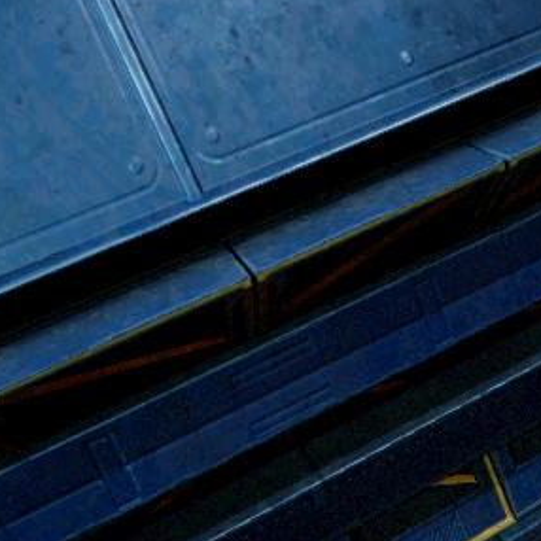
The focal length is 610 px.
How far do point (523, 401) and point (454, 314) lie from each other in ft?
1.22

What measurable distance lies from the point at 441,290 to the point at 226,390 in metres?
0.48

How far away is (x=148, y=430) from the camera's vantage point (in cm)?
110

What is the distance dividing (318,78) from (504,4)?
0.39m

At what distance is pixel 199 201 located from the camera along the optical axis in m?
0.99

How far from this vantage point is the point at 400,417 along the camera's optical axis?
54.3 inches

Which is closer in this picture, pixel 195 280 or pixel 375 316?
pixel 195 280

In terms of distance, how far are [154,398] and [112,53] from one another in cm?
60

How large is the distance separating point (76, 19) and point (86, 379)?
593 mm

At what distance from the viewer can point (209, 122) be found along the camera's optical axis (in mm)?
1011

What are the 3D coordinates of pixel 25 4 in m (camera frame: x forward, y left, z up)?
(0.99, 0.40, 0.43)

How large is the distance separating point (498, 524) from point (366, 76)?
127cm

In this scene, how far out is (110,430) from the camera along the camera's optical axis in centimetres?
108

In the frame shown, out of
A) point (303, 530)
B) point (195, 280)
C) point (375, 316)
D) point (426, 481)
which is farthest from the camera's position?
point (426, 481)

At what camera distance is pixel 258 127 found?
3.36ft

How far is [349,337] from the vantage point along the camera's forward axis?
3.91 ft

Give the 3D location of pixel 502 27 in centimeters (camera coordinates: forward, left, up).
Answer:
(113, -43, 45)

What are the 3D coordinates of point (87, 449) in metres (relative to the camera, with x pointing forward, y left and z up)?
(1.07, 0.33, -0.32)

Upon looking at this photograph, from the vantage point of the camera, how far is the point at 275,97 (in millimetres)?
1038

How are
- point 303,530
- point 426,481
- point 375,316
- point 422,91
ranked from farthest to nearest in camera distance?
1. point 426,481
2. point 303,530
3. point 375,316
4. point 422,91

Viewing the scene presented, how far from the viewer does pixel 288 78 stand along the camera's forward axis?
1.05 m

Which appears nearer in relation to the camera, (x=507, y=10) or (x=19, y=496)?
(x=19, y=496)

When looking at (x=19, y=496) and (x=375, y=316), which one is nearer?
(x=19, y=496)
